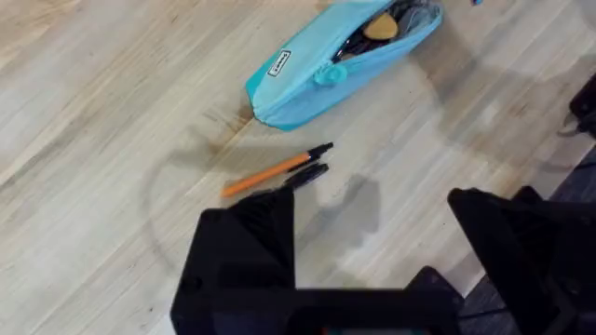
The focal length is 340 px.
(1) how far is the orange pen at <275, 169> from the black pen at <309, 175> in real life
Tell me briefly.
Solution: Roughly 42 mm in a straight line.
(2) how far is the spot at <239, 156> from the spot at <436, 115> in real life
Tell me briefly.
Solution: Roughly 259 mm in a straight line.
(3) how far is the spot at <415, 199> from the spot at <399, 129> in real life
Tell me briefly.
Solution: Roughly 92 mm in a straight line.
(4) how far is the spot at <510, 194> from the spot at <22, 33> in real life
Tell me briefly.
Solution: Roughly 624 mm in a straight line.
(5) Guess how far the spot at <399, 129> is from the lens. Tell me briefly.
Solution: Around 435 mm.
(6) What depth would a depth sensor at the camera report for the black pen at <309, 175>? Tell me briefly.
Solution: About 408 mm from the camera.
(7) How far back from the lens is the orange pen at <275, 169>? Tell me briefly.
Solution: About 405 mm from the camera.
